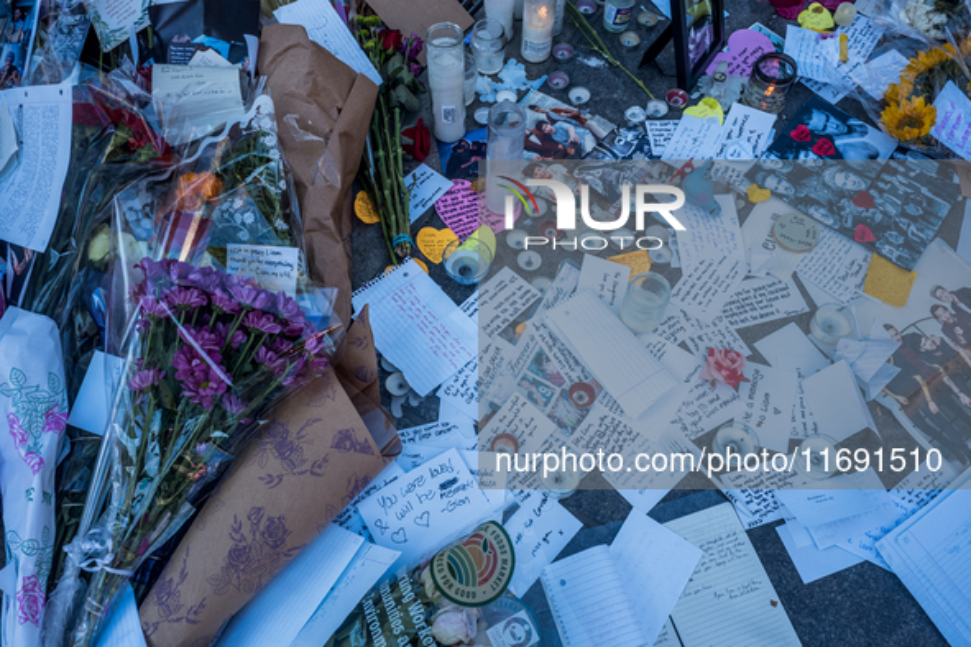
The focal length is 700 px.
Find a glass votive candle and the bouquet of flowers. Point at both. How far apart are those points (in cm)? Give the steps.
Glass votive candle: at (769, 82), depth ≈ 110.8 cm
Bouquet of flowers: at (390, 128), depth ≈ 105.1 cm
Difference across the image ≈ 60.3 cm
Depth difference = 110.8 - 105.1 = 5.7 cm
Distance = sqrt(difference across the image^2 + depth difference^2) = sqrt(60.3^2 + 5.7^2) = 60.6 cm
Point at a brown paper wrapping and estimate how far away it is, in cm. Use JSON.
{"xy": [319, 143], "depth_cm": 93.3}
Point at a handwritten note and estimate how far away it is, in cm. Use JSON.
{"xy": [424, 506], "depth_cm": 84.6}
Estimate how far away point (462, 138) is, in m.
1.11
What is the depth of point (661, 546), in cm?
85.3
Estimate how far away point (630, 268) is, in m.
1.01
